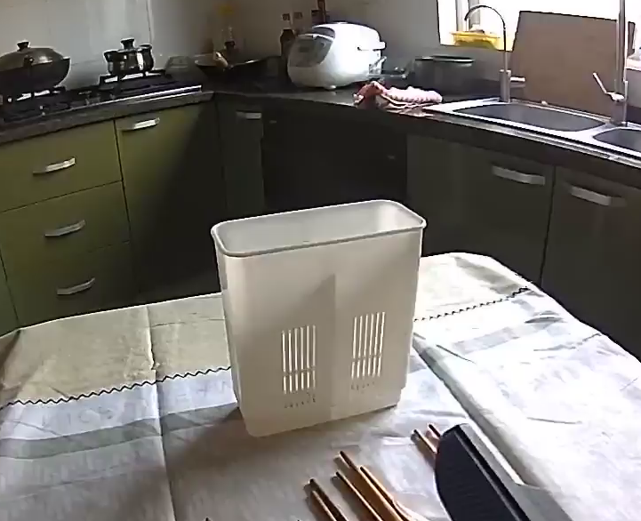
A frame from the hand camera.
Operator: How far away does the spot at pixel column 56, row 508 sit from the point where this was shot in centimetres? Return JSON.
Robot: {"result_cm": 32.3}
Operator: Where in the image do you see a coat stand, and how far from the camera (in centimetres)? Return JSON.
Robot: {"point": null, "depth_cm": null}
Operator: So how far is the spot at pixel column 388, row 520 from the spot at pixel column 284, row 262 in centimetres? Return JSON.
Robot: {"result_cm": 18.3}
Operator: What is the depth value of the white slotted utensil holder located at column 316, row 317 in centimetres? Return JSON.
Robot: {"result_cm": 37.5}
